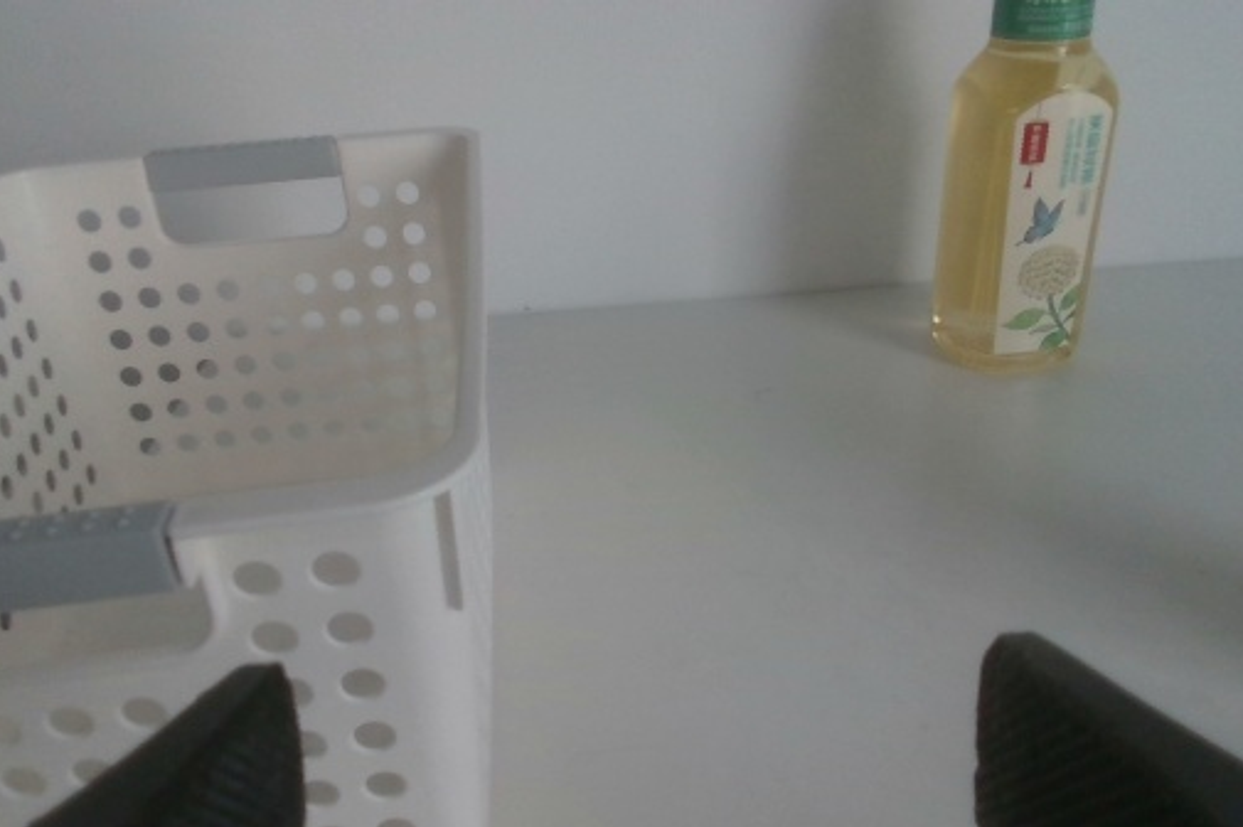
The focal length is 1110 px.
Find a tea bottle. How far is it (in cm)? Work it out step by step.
Position in the image: (1027, 200)
Endpoints: (946, 174), (1103, 191)
Apparent size = √((1103 - 946)² + (191 - 174)²) = 158 px
Real size ≈ 6.6 cm
Depth = focal length · real size / apparent size = 1110 · 6.6 / 158 = 46.4 cm
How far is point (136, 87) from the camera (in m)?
0.55
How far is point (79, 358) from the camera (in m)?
0.44
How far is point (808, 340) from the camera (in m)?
0.58
